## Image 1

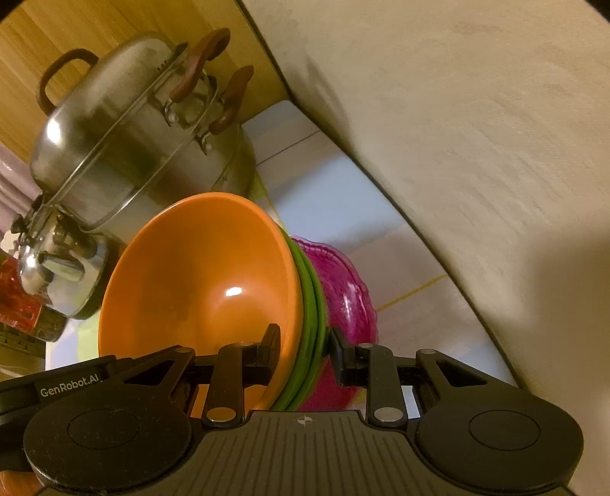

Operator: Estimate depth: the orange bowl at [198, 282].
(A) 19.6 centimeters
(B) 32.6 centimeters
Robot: (A) 19.6 centimeters
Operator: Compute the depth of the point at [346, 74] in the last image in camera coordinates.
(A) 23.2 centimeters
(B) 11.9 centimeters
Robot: (A) 23.2 centimeters
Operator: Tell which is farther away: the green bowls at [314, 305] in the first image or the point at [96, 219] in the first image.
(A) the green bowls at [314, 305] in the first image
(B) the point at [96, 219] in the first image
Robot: (B) the point at [96, 219] in the first image
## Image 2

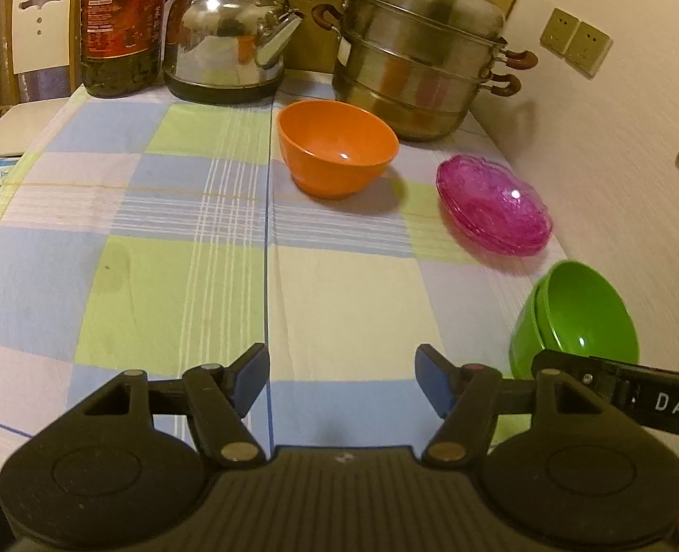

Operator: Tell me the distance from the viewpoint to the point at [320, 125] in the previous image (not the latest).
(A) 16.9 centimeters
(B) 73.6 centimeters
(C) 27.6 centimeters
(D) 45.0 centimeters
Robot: (D) 45.0 centimeters
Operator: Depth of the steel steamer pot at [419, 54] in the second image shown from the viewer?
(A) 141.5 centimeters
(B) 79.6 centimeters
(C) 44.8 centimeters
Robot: (C) 44.8 centimeters
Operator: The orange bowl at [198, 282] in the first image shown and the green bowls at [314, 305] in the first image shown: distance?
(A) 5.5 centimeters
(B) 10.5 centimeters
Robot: (B) 10.5 centimeters
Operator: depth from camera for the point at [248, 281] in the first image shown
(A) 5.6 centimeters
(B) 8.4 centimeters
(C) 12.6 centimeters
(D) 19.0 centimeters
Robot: (D) 19.0 centimeters
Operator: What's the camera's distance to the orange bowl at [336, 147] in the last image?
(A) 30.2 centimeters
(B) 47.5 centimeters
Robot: (B) 47.5 centimeters
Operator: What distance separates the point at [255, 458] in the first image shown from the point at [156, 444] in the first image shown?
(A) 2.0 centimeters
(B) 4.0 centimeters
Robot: (A) 2.0 centimeters
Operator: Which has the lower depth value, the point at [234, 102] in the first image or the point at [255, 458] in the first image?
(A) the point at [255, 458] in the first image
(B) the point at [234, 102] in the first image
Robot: (A) the point at [255, 458] in the first image
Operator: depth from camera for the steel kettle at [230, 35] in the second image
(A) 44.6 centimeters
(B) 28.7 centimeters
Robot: (A) 44.6 centimeters
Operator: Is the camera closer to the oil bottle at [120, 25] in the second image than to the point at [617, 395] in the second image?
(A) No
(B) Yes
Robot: (A) No
